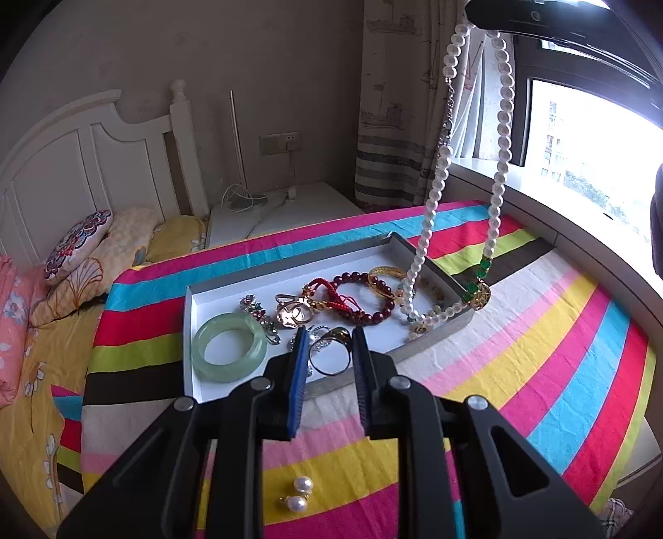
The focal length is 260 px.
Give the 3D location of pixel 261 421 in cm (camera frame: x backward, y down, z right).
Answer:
(-6.7, 4.5, -2.1)

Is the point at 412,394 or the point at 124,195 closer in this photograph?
the point at 412,394

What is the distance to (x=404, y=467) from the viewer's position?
1.94 inches

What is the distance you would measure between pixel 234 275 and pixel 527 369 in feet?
1.164

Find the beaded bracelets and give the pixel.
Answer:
(365, 298)

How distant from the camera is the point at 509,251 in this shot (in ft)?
1.217

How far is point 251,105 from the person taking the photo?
82.4cm

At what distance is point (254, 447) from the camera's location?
0.178 feet

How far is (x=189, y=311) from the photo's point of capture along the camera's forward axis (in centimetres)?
25.3

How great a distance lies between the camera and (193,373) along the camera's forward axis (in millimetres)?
198

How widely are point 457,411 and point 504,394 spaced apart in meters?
0.180

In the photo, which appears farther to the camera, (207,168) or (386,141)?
(207,168)

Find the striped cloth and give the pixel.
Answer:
(560, 353)

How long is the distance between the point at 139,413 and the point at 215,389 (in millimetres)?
94

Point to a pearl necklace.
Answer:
[505,142]

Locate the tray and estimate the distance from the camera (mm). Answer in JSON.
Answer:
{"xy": [189, 332], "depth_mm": 232}

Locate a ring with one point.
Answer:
(330,359)

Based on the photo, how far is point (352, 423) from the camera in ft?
0.592

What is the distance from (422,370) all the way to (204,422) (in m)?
0.203

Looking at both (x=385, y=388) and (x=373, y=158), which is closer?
(x=385, y=388)

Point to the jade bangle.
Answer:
(229, 346)

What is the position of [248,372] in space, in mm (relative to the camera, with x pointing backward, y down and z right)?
(-209, 89, -74)

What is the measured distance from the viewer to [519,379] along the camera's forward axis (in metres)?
0.188
